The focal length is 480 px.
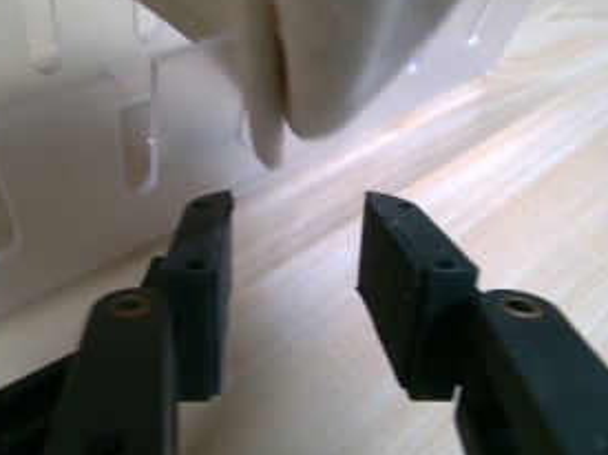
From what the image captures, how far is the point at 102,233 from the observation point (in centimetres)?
14.3

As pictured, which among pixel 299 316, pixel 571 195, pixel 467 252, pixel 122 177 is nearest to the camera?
pixel 122 177

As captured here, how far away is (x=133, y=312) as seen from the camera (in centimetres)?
7.2

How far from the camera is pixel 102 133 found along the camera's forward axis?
0.376 feet

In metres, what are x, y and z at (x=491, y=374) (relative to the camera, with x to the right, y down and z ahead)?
(0.026, 0.020, 0.068)

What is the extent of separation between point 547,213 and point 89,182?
6.65 inches

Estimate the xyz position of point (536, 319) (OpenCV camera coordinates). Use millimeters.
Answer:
(34, 14, 74)

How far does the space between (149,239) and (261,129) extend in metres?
0.06

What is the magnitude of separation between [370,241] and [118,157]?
0.229 feet

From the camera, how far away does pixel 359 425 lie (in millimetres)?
136

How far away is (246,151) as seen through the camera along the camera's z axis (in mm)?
161

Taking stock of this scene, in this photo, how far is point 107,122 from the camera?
0.11 m

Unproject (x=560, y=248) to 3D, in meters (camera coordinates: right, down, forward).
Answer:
(0.095, 0.008, 0.186)

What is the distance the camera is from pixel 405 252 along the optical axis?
87 mm

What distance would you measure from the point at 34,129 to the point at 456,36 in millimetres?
166

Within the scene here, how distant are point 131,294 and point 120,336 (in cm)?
1.1

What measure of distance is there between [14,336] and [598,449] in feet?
0.49

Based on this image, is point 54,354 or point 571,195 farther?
point 571,195

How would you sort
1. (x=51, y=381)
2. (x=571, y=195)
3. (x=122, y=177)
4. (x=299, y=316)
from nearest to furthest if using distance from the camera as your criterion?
(x=51, y=381), (x=122, y=177), (x=299, y=316), (x=571, y=195)

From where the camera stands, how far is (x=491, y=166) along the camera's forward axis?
0.682 ft

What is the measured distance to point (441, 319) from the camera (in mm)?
82
